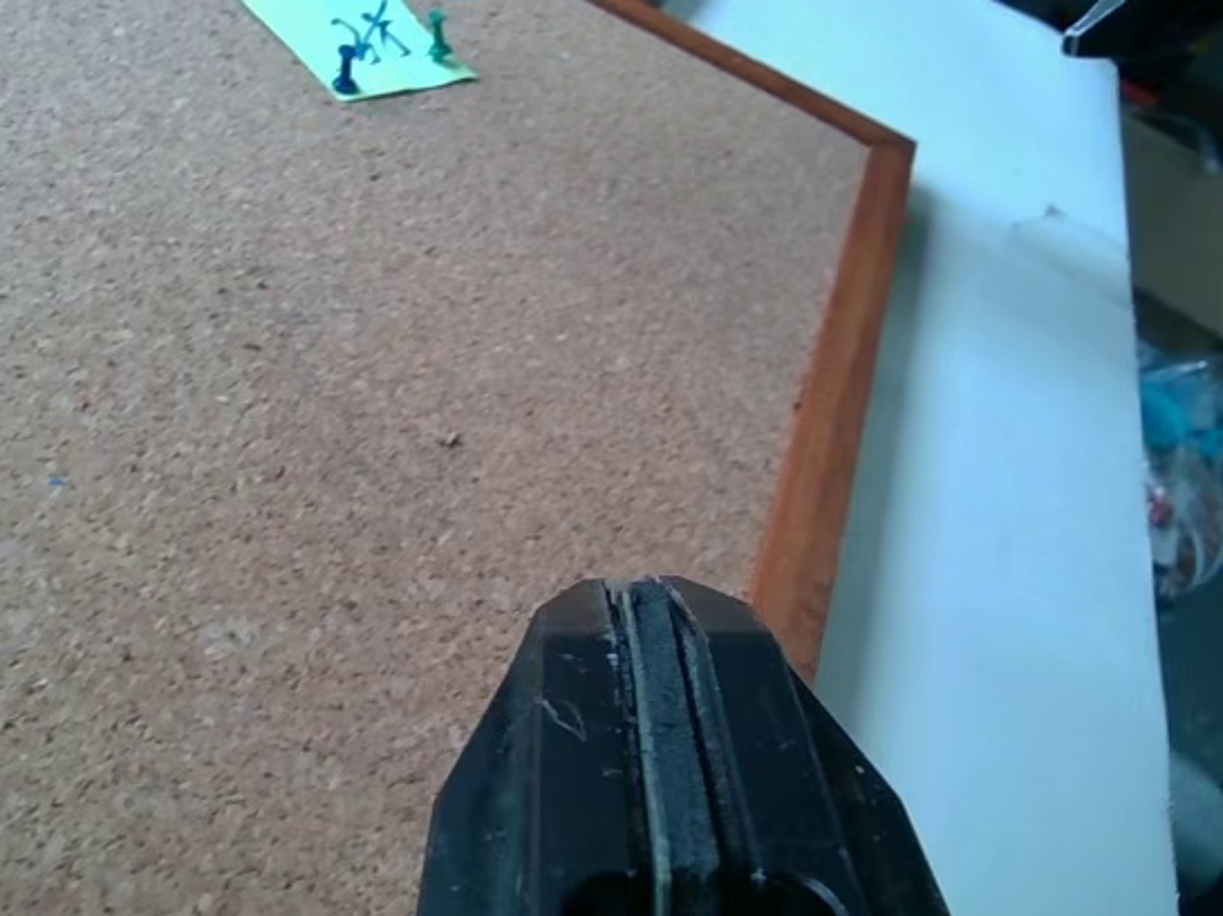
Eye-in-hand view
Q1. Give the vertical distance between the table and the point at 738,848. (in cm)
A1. It's 8.8 centimeters up.

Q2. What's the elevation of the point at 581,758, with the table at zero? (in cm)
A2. Its height is 8.4 centimeters.

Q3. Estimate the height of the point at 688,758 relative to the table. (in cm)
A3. Its height is 8.5 centimeters.

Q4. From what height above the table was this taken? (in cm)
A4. The camera is at 14.2 centimeters.

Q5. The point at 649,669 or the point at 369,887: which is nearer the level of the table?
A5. It's the point at 369,887.

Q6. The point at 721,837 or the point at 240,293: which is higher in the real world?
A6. It's the point at 721,837.

